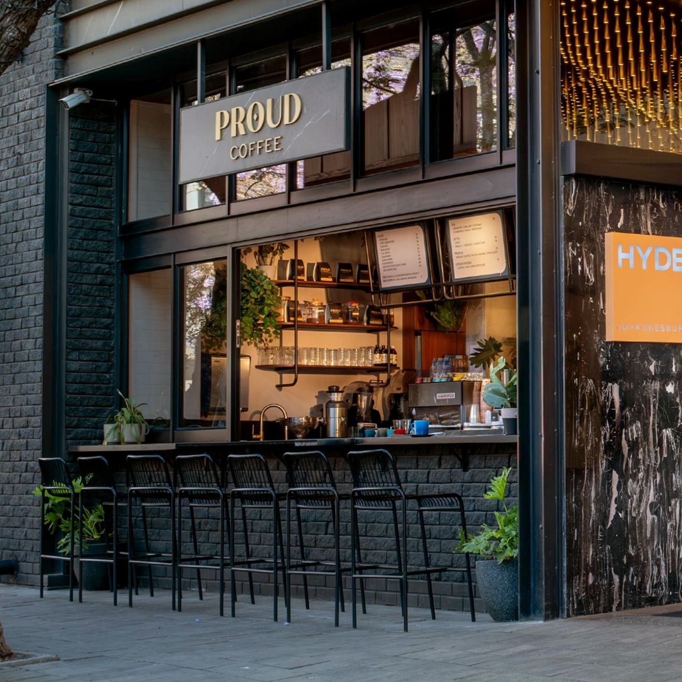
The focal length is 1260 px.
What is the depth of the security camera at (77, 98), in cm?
1145.3
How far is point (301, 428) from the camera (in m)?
10.859
